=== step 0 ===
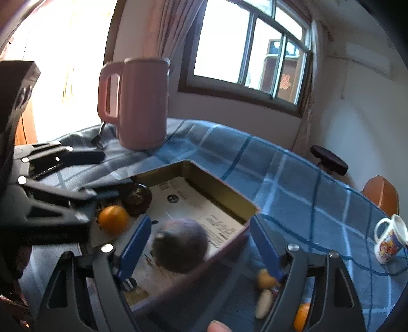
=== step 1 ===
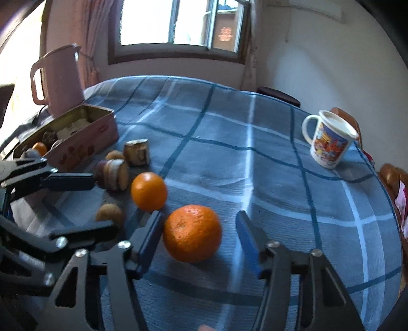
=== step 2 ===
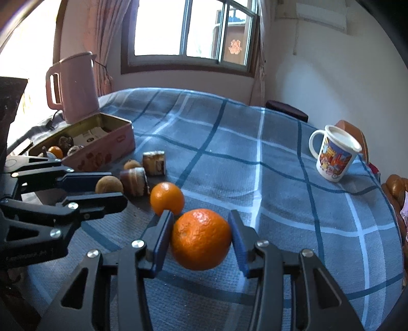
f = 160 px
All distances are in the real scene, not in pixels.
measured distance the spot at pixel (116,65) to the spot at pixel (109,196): 49 inches
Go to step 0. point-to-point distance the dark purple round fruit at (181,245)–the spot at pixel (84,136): 17 inches
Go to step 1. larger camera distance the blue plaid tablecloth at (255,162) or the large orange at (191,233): The blue plaid tablecloth
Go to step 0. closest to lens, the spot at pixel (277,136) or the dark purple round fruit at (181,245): The dark purple round fruit at (181,245)
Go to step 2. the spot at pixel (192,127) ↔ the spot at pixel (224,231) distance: 11 inches
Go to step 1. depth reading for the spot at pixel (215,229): 4 inches
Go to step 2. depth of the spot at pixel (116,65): 33 inches
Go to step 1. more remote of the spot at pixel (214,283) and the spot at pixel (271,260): The spot at pixel (214,283)
